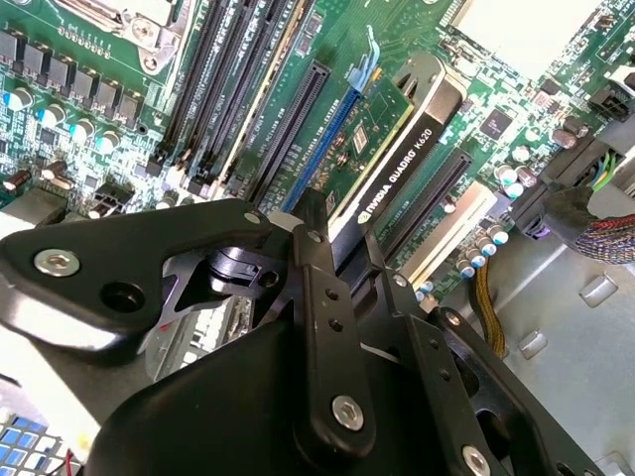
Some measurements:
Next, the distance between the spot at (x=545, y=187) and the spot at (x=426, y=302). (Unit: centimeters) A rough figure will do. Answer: 9 cm
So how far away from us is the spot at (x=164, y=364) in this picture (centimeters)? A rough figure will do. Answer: 18 cm
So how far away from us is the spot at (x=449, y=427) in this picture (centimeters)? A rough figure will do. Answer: 7 cm
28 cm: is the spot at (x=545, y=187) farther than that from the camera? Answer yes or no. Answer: no
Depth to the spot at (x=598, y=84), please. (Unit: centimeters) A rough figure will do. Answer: 18 cm
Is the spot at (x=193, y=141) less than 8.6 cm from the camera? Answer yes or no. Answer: no
